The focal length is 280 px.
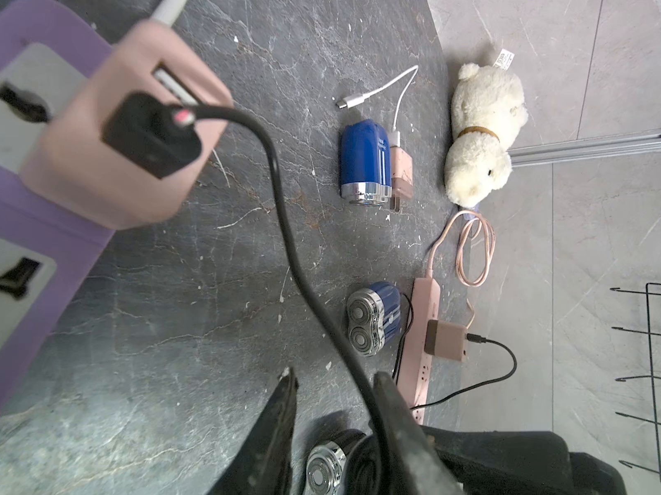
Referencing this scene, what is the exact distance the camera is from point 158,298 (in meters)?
0.132

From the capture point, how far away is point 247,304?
6.78 inches

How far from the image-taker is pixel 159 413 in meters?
0.135

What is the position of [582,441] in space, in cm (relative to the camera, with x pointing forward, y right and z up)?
(57.2, 51.5, -37.0)

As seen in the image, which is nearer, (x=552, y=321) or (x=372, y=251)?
(x=372, y=251)

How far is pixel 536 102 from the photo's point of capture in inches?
23.51

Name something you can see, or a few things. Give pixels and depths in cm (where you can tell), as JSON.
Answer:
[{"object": "purple power strip", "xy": [76, 244], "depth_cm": 8.7}, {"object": "pink adapter", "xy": [76, 157], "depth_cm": 5.1}, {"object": "black cable", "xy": [283, 205]}]

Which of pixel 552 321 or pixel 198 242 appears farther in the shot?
pixel 552 321

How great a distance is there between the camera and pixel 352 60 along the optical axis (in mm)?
255

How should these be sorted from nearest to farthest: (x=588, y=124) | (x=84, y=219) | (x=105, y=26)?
(x=84, y=219) < (x=105, y=26) < (x=588, y=124)

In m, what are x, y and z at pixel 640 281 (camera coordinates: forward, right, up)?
(0.580, 0.658, -0.066)

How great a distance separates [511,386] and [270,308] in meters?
0.717

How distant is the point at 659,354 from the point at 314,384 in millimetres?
733

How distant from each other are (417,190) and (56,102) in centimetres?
38.6

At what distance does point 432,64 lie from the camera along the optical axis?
1.470 ft

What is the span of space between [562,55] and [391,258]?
1.710 ft

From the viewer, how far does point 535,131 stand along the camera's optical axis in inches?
26.78

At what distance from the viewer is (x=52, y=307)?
0.083 m
